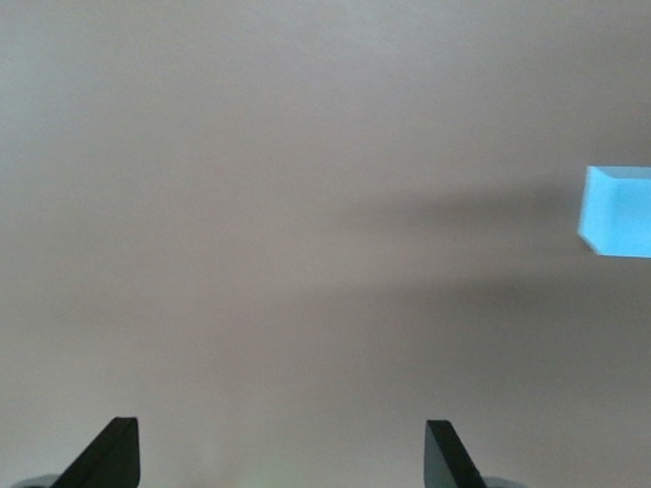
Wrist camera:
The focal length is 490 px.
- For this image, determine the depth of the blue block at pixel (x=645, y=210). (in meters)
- The camera is 0.366m from the blue block at pixel (x=645, y=210).
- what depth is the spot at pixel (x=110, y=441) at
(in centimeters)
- Approximately 13.1cm.
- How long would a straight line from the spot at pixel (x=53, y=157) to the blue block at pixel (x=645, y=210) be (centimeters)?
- My estimate is 55.4cm.
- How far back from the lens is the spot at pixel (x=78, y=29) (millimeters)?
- That's 454mm.
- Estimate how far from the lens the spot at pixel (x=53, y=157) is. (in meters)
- 0.510m.
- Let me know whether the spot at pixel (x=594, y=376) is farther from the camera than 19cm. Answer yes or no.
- yes
